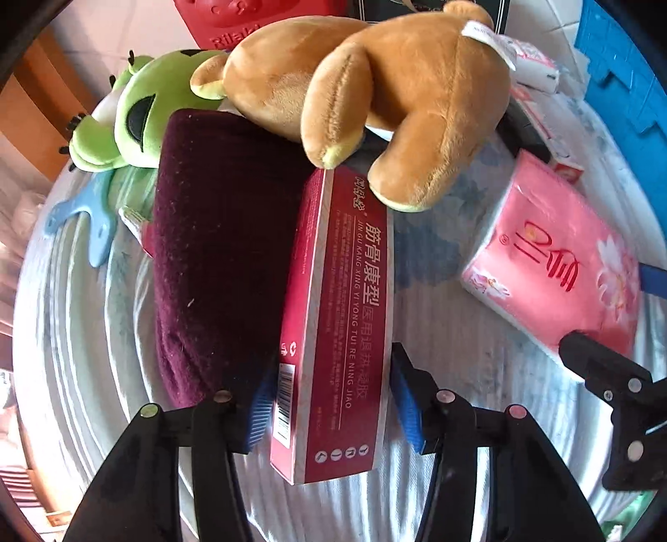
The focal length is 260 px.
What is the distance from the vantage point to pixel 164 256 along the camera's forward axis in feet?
0.341

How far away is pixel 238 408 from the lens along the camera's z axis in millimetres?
71

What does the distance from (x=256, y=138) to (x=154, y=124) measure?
9.2 cm

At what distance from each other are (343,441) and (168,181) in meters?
0.152

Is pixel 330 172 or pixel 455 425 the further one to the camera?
pixel 330 172

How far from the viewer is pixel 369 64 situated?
2.93 inches

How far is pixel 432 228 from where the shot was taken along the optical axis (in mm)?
136

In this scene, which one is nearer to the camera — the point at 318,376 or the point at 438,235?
the point at 318,376

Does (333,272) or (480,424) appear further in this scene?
(333,272)

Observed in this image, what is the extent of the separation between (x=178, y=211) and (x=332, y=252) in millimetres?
80

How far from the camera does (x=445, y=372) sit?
11.3 cm

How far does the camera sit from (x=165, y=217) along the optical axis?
0.107m

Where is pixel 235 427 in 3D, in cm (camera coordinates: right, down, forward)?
(-2.9, 4.4, 6.4)

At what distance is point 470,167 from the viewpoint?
0.146 meters

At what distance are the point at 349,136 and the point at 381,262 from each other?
0.194ft

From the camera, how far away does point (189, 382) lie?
10.2 cm

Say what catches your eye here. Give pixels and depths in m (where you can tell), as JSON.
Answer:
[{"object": "green plush frog", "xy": [133, 121]}, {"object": "small tube", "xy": [133, 220], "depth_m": 0.169}, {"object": "long dark red box", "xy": [337, 316], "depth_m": 0.102}, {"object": "maroon folded cloth", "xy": [217, 249], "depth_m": 0.113}]

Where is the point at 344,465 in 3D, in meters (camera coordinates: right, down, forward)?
(0.005, 0.078, 0.088)
